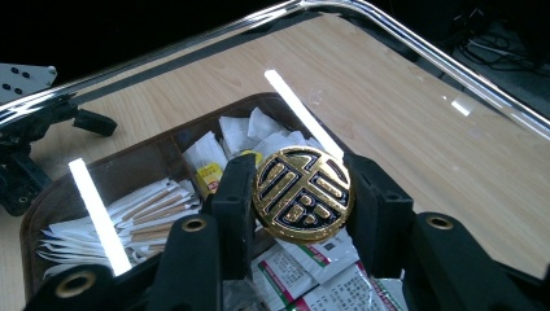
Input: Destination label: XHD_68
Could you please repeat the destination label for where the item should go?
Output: XHD_68
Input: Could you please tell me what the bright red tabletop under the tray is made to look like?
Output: The tabletop is not red; it is a light tan colour with a wood-grain look.
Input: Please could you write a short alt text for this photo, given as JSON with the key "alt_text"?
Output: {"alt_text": "A black gripper holding a round patterned object above a divided tray of small packets on a table"}
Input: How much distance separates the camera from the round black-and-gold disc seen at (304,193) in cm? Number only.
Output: 8.8
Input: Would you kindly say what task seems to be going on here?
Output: A gripper seems to be picking up or placing a round object over a tray of small packets.
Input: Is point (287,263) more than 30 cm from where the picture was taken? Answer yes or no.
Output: No.
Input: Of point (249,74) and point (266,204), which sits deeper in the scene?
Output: point (249,74)
